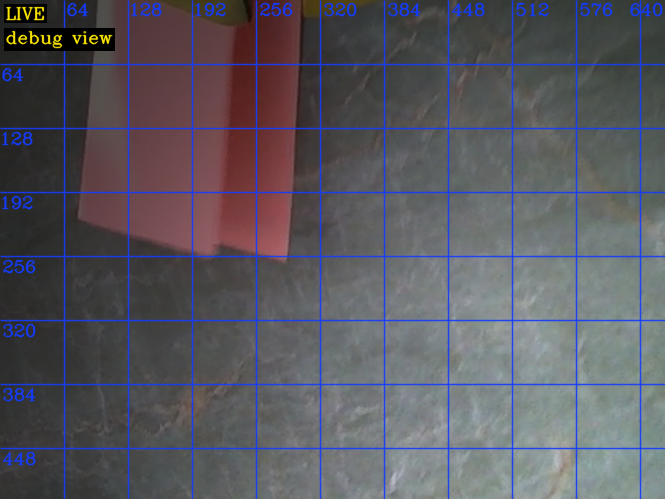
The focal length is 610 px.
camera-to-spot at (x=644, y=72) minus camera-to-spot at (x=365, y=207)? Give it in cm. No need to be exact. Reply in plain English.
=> That's about -4 cm.
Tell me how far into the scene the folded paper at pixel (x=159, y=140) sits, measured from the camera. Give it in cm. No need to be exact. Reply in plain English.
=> 18 cm.
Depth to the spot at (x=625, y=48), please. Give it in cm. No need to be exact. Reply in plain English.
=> The camera is 12 cm from the spot at (x=625, y=48).
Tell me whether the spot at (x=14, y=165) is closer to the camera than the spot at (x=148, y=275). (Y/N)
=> N.
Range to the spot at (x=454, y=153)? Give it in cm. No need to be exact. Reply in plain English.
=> Roughly 15 cm from the viewpoint.
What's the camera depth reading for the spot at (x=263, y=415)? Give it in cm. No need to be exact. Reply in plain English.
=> Around 19 cm.
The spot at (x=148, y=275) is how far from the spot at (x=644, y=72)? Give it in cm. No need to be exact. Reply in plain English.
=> roughly 17 cm
